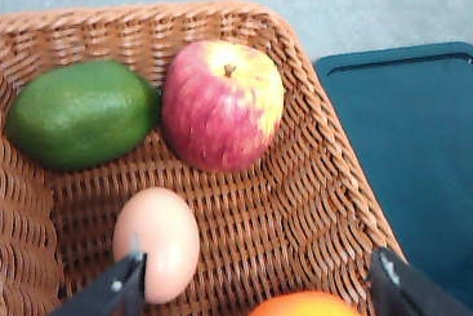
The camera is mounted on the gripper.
If this image loads line by line from the bottom up, which of the red-yellow apple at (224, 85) or the egg at (155, 225) appears on screen first?
Answer: The egg
If a laser pointer held at the red-yellow apple put its dot on the green fruit at (84, 114), in which direction across the image was it shining, left or right?
Answer: Left
Scanning this photo from top to bottom, which of the red-yellow apple or the egg at (155, 225) do you reach last?
Answer: The egg
Would the egg at (155, 225) sit on the right once the photo is rotated through 180 degrees?
Answer: Yes
Which arrow key, left or right, moves a cursor on this image from the green fruit at (84, 114) toward the red-yellow apple?
Answer: Right
